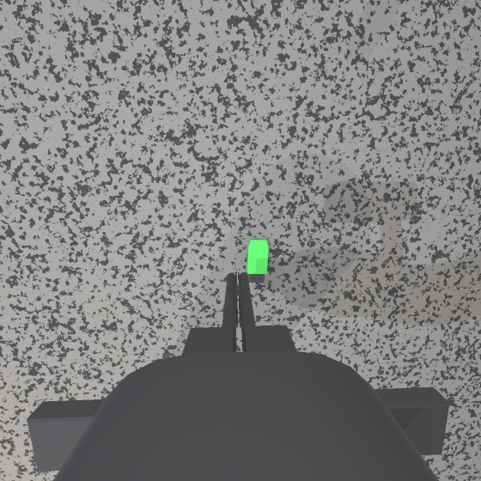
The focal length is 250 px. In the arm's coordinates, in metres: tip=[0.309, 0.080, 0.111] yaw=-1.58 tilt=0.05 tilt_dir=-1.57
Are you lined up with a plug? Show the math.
Plug: at (257, 259)
Going straight down, the gripper lands at: (233, 260)
Gap right in the picture ≈ 0.020 m
Gap up in the picture ≈ 0.002 m
Picture right, in the arm's axes = (cos(yaw), sin(yaw)) = (cos(-1.58), sin(-1.58)) = (-0.009, -1.000)
Picture up, in the arm's axes = (-sin(yaw), cos(yaw)) = (1.000, -0.009)
Move = gap right · picture right + gap up · picture up = 0.020 · (-0.009, -1.000) + 0.002 · (1.000, -0.009) = (0.002, -0.020) m
Target = tip + move = (0.309, 0.080) + (0.002, -0.020) = (0.311, 0.060) m
Length of the move = √(0.002² + (-0.020)²) = 0.02010 m
Lined up (within 0.02 m)? 0.02010 ≥ 0.02, so no
